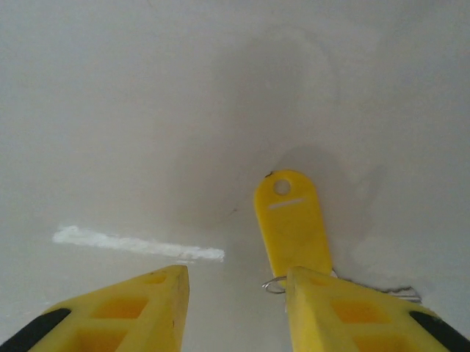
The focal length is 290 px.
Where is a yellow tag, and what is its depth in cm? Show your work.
Position in the image: (292, 220)
Opposite edges: (262, 231), (322, 218)
Size in pixels = √((322 − 262)² + (231 − 218)²) = 61 px
Actual size ≈ 2.2 cm
Distance = focal length × actual size ÷ size in pixels = 290 × 2.2 ÷ 61 = 10.5 cm
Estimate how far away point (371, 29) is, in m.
0.09
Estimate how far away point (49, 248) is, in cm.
11.8
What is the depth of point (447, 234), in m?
0.10
